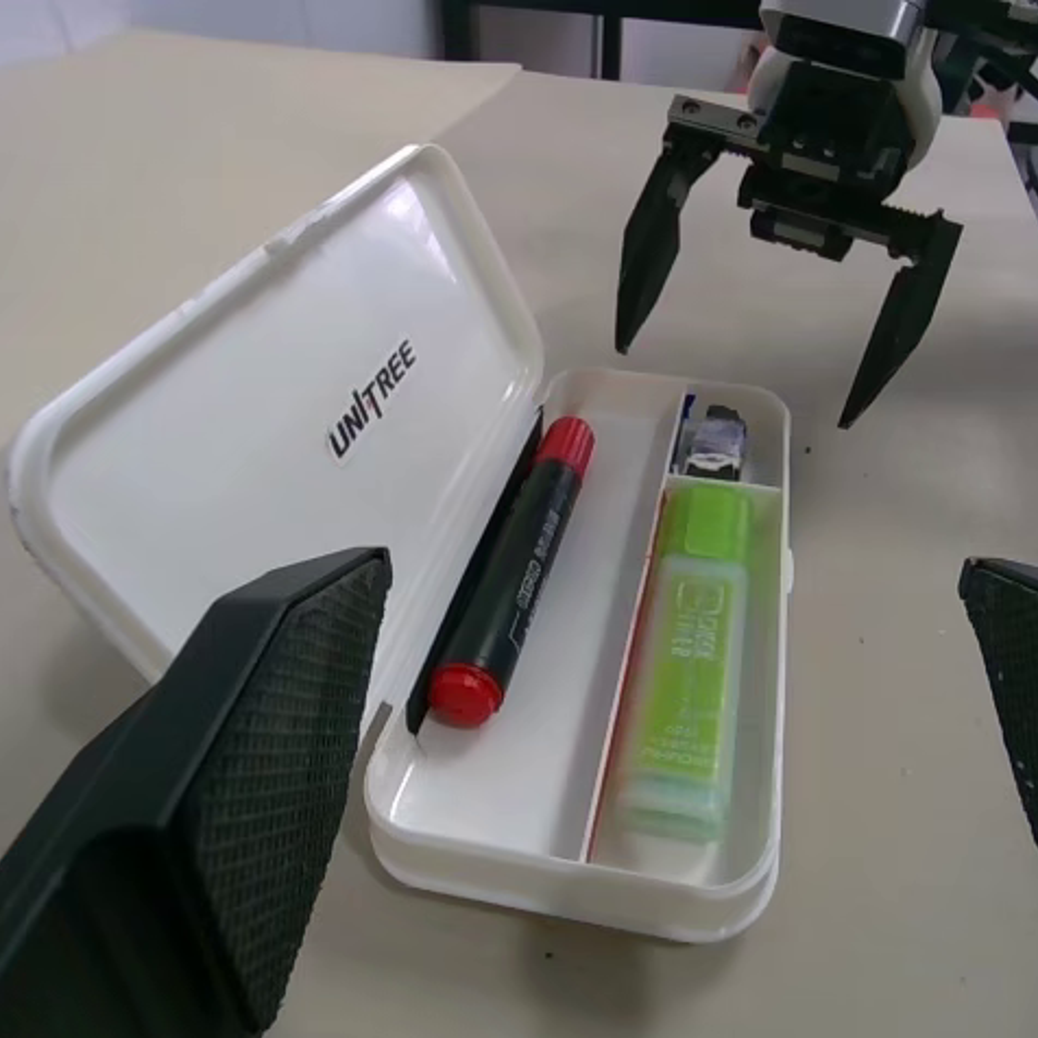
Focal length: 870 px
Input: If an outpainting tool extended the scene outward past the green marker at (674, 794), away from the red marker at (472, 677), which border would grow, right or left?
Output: Right
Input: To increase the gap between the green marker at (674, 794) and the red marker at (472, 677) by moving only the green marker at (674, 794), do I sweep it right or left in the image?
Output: Right
